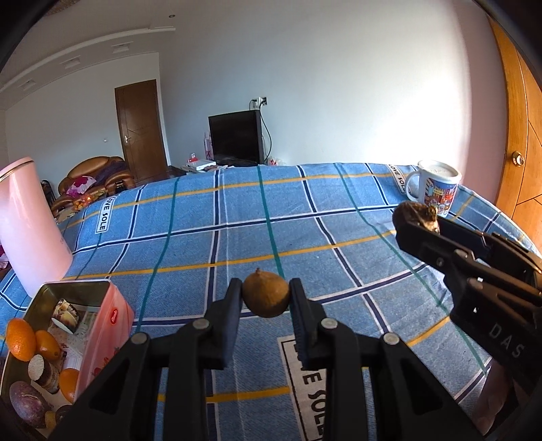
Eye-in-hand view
Order the point at 203,350 and the point at 266,334 by distance to the camera: which is closest?
Answer:
the point at 203,350
How far is it from the point at 348,366 over to the point at 266,334? Roughly is fine.
Answer:
12 cm
I'm trying to figure out how much farther back the point at 288,55 is than the point at 246,318. Any idea? Roughly is fine.
Answer:
91 cm
Is the separation between the point at 348,366 and the camera under 10 cm?
Answer:
yes
Checking: how far is the point at 280,183 from the point at 246,318? Roughly is fine.
Answer:
25 cm
What's the distance to the point at 344,285 from the camera position? Roughly is fine.
Answer:
20 cm
what is distance of the point at 280,183 to the camera
Roughly is fine.
Answer:
36 cm
